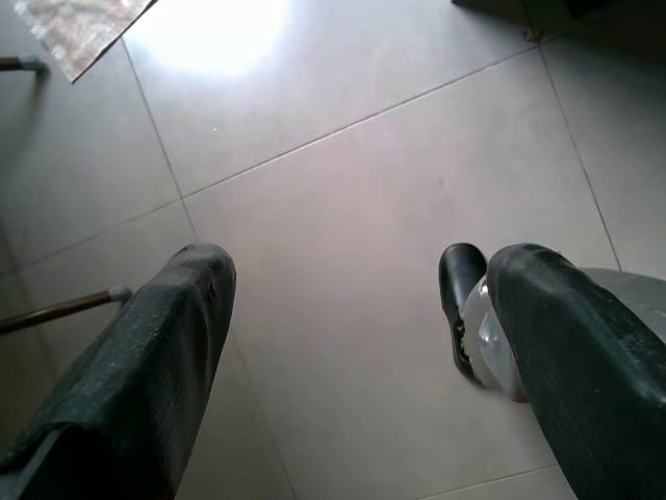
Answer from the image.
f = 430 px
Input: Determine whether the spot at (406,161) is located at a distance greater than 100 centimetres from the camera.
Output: No.
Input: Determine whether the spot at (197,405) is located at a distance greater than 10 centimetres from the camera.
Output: No.
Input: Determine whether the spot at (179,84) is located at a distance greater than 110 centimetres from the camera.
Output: No.
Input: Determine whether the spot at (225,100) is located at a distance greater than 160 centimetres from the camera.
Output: No.
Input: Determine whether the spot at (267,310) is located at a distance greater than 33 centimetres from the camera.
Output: Yes.
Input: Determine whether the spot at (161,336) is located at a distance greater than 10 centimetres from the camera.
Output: No.
